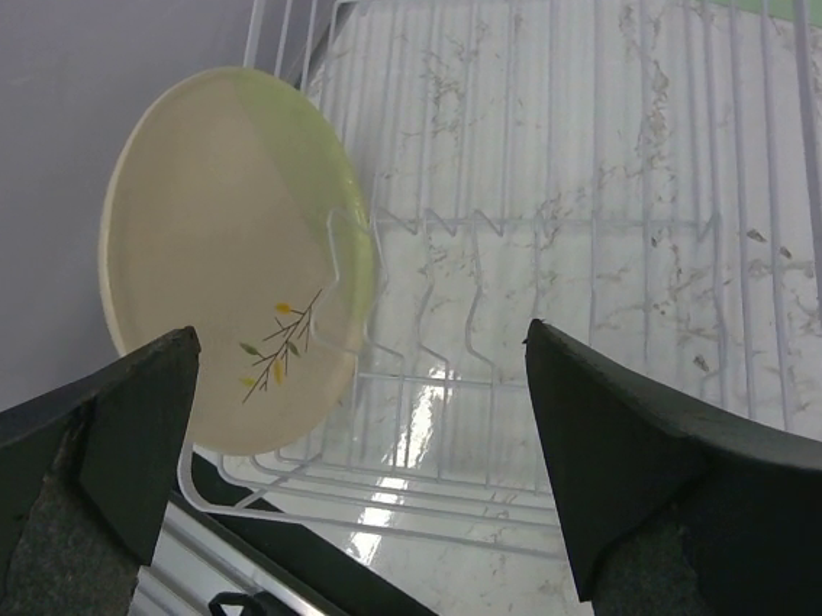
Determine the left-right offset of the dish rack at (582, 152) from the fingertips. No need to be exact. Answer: 157 mm right
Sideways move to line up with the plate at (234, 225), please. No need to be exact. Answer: 68 mm left
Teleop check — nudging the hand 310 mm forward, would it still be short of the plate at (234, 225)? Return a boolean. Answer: False
